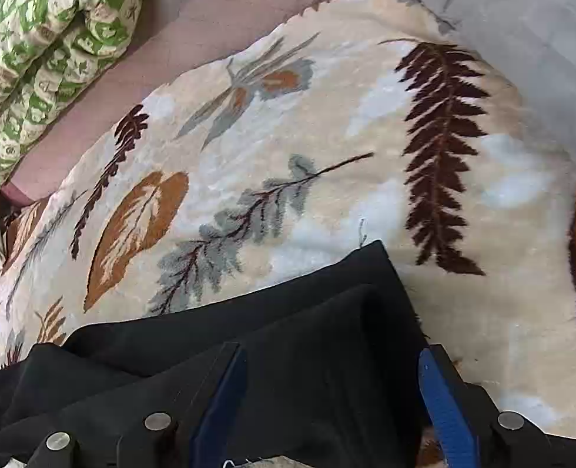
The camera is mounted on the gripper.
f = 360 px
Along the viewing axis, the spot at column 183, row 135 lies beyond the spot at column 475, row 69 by 15.1 centimeters.
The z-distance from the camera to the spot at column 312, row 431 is 13.6 centimeters.
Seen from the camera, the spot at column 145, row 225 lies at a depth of 32.1 centimeters.
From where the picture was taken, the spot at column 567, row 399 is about 11.1 centimeters away.
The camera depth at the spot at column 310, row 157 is 25.2 centimeters.
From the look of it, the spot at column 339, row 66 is 29.1 centimeters from the camera.
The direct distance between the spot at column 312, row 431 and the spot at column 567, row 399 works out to 11.6 centimeters.
